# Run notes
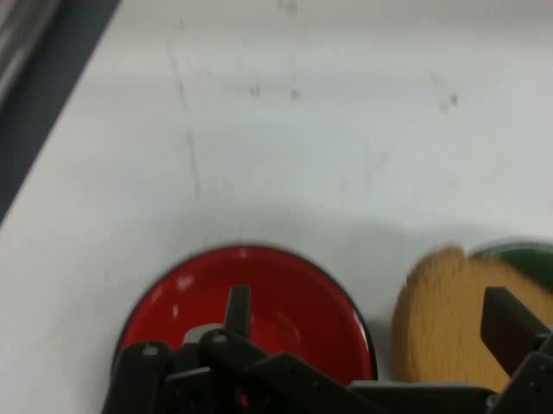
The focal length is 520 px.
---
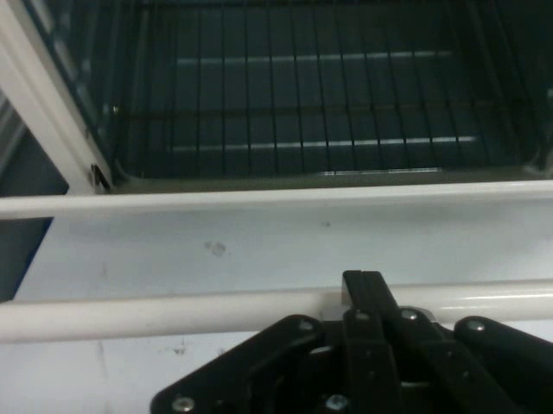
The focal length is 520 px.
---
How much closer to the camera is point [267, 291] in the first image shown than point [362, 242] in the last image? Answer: 9.5 cm
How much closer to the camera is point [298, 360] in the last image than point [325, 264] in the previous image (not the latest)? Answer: 24.0 cm
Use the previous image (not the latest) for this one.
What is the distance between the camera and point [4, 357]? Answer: ~36.2 cm
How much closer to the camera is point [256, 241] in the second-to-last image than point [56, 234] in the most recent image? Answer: 6.6 cm
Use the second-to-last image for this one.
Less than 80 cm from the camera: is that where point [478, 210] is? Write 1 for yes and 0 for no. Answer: 1
